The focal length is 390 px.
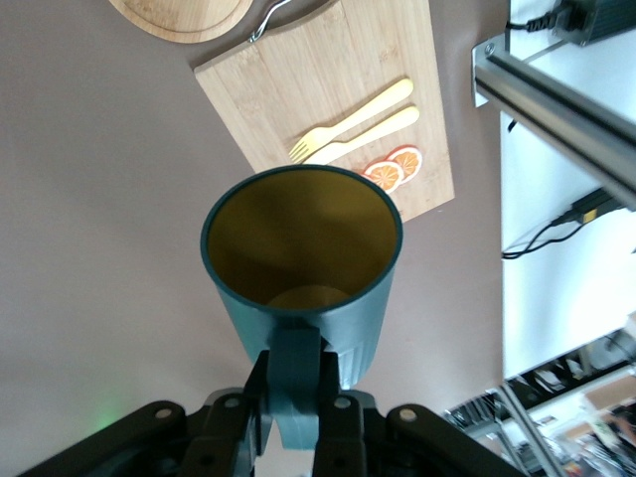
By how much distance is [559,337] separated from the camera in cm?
120.2

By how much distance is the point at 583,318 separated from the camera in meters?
1.15

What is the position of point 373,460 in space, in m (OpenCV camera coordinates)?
(0.015, 0.062, 0.108)

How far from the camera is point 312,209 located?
0.668 ft

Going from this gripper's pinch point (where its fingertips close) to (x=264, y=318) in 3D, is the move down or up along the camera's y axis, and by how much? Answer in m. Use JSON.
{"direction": "up", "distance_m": 0.034}

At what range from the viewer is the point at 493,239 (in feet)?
2.37

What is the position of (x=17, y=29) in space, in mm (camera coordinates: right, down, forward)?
(-250, -175, 316)

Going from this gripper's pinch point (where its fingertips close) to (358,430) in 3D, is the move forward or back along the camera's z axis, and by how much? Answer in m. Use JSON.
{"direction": "back", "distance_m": 0.063}

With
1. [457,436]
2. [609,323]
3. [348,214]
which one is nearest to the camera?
[457,436]

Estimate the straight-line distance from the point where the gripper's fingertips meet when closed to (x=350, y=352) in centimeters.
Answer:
2.7

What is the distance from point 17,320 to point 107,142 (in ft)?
1.02

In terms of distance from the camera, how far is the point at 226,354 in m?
0.72

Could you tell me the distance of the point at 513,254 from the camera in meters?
0.77

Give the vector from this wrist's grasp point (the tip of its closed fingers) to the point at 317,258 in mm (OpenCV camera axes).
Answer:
(8, -53, 61)

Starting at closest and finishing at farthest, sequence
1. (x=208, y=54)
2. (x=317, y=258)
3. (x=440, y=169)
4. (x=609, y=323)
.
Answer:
(x=317, y=258)
(x=208, y=54)
(x=440, y=169)
(x=609, y=323)

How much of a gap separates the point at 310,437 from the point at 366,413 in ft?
0.13

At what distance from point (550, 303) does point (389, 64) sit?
0.87m

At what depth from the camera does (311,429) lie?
5.53 inches

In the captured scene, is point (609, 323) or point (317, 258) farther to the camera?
point (609, 323)

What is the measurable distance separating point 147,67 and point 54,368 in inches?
20.26

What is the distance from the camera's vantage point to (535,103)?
1.244 ft

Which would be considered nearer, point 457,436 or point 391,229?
point 457,436

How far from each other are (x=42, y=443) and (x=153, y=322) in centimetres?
41.4

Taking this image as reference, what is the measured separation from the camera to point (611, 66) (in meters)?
0.52

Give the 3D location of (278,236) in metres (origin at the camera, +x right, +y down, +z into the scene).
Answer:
(-0.023, -0.004, 0.212)

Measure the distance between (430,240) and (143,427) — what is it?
616mm

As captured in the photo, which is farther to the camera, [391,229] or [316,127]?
[316,127]
